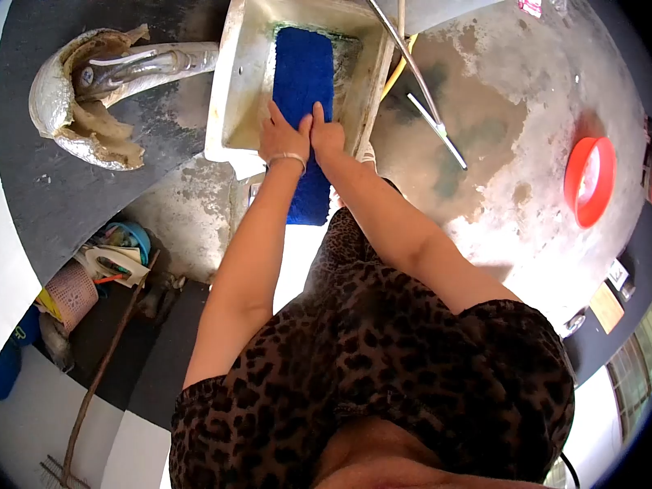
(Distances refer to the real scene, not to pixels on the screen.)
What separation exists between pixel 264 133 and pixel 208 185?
2.734 ft

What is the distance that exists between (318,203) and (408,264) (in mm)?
215

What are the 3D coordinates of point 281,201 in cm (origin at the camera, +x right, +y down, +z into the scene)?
(-6.3, -6.1, 34.9)

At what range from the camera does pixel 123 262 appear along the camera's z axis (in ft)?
3.494

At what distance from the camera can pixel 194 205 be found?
114.9 cm

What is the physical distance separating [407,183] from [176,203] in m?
1.175

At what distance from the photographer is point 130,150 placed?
0.425 ft

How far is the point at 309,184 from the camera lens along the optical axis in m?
0.444

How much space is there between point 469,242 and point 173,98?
1.563 m

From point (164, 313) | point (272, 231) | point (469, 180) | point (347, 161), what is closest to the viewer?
point (272, 231)

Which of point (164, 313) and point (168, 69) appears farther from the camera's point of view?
point (164, 313)

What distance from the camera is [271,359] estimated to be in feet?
0.757

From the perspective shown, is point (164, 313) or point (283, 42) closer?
point (283, 42)

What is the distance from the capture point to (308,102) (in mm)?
426

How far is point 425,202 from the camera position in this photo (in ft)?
3.878

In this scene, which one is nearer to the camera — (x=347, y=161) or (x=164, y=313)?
(x=347, y=161)

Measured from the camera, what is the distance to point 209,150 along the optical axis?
534 mm

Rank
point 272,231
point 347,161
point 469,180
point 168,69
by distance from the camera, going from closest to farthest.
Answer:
point 168,69, point 272,231, point 347,161, point 469,180

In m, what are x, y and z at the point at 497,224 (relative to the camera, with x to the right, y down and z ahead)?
(1.063, -0.105, 1.279)

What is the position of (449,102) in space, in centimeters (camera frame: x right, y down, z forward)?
(57.5, -62.1, 89.6)

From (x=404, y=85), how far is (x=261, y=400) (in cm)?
112.6

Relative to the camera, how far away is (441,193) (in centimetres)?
115.6

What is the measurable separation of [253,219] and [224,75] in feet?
1.265
